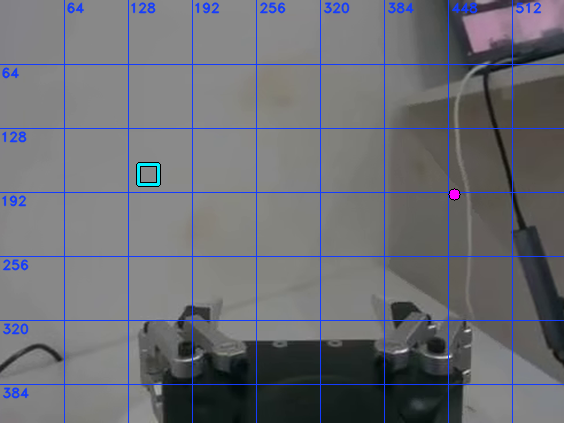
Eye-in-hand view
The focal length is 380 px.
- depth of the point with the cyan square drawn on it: 0.56 meters
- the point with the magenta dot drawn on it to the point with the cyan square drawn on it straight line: 0.51 meters
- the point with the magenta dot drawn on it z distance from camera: 0.66 meters
